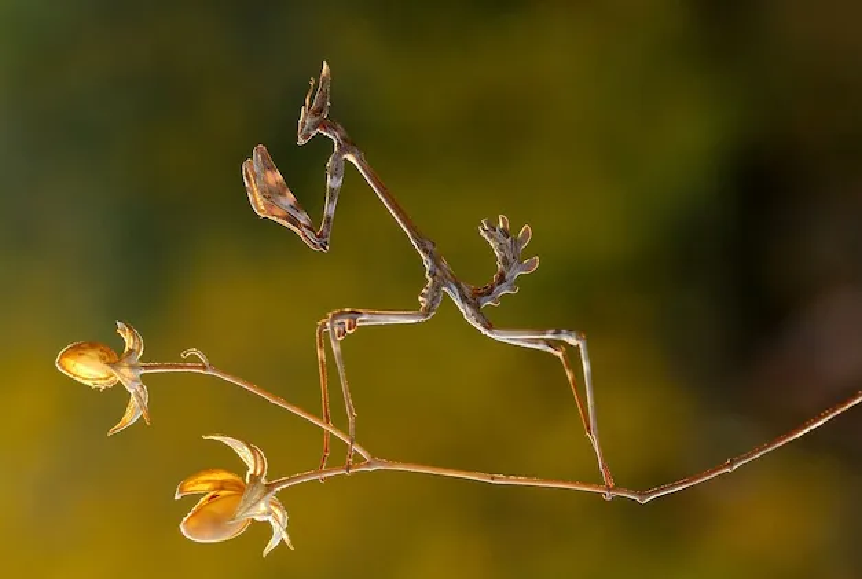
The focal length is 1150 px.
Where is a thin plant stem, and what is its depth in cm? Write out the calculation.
Location: (256, 392)
Opposite edges: (140, 365), (369, 453)
Apparent size = √((369 - 140)² + (453 - 365)²) = 245 px
Real size ≈ 3.2 cm
Depth = focal length × real size / apparent size = 1150 × 3.2 / 245 = 15.0 cm
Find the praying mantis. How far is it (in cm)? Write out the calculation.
Location: (436, 267)
Opposite edges: (259, 147), (613, 486)
Apparent size = √((613 - 259)² + (486 - 147)²) = 490 px
Real size ≈ 6.3 cm
Depth = focal length × real size / apparent size = 1150 × 6.3 / 490 = 14.8 cm
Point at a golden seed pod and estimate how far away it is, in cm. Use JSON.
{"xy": [88, 363], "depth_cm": 14.5}
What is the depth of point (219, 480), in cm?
14.4
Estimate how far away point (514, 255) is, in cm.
15.3
